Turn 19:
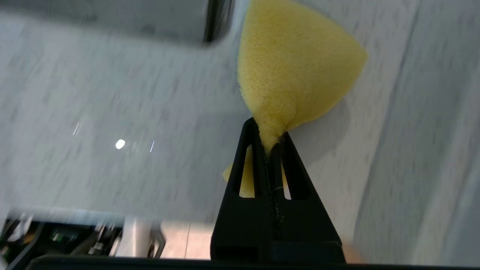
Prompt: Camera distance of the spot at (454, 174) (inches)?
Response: Around 4.6 inches.

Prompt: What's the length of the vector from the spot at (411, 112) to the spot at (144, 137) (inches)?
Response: Around 5.9 inches.

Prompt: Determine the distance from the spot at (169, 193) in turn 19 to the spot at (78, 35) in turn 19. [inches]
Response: Around 3.9 inches.

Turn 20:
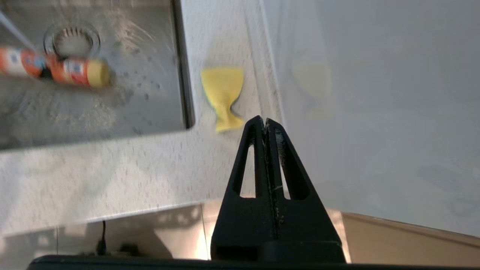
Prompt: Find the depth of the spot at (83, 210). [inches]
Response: Around 12.3 inches.

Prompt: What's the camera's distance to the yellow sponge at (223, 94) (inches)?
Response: Around 13.8 inches.

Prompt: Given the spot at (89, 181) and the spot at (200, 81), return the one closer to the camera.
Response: The spot at (89, 181).

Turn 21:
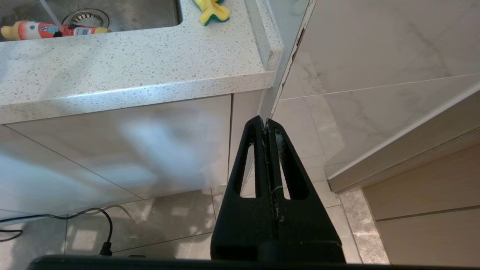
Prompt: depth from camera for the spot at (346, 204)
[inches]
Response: Around 43.8 inches.

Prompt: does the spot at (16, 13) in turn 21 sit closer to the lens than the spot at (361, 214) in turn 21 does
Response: Yep.

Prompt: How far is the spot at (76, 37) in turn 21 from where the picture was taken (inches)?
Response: Around 13.2 inches.

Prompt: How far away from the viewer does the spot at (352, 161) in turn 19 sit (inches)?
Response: Around 6.2 inches.

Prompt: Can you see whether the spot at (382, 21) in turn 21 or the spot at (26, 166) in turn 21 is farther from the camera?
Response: The spot at (26, 166) in turn 21.

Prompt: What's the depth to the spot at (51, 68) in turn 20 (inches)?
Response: Around 19.9 inches.

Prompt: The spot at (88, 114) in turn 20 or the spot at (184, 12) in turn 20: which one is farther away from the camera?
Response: The spot at (88, 114) in turn 20.

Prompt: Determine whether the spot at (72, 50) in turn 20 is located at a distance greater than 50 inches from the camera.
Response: Nope.

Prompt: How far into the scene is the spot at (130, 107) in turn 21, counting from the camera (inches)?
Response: Around 13.4 inches.

